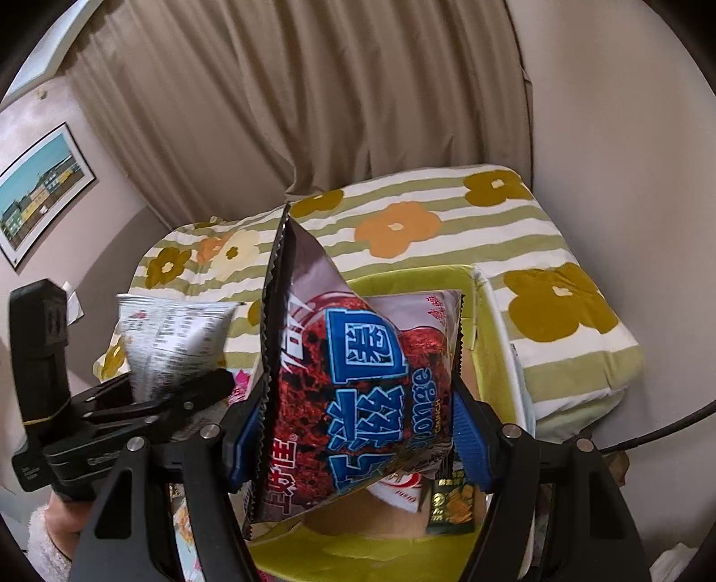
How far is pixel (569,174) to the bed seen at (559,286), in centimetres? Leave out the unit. 54
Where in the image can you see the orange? Not in this picture
